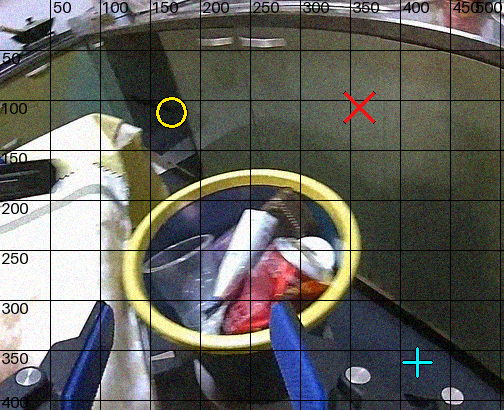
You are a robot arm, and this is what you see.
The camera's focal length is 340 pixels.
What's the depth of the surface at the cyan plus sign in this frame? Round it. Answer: 32 inches.
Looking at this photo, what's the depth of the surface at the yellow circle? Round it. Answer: 53 inches.
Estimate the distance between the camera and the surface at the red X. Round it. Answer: 26 inches.
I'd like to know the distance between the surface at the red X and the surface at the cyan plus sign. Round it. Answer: 27 inches.
